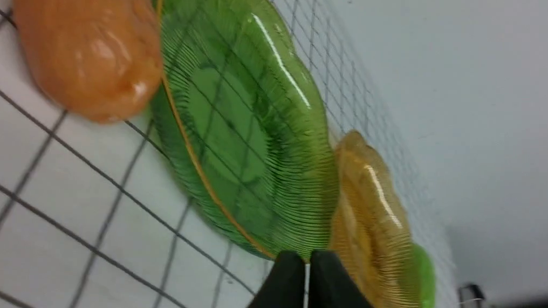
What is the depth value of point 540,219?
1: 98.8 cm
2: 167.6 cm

1

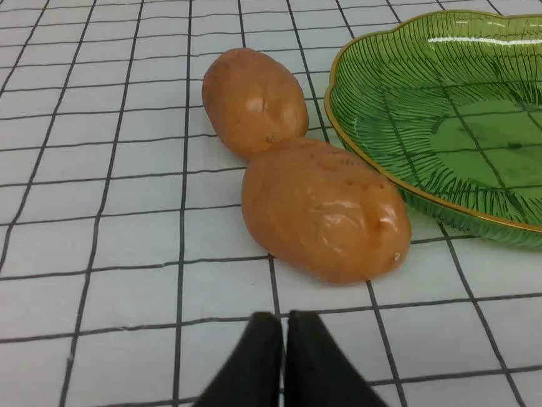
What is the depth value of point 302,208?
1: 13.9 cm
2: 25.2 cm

2

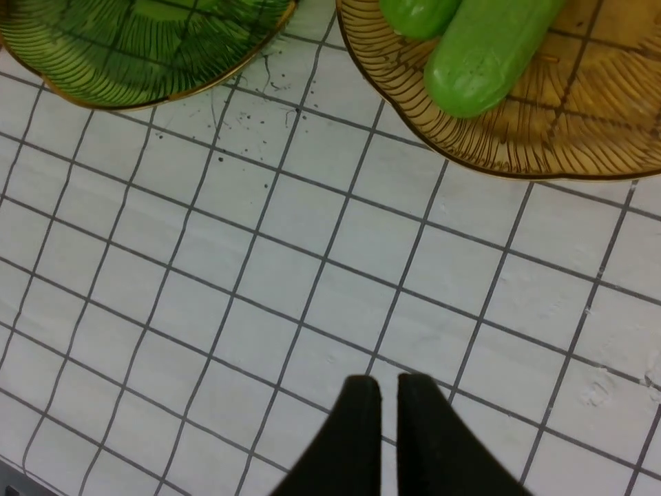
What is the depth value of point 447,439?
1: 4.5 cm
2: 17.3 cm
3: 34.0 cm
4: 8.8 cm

4

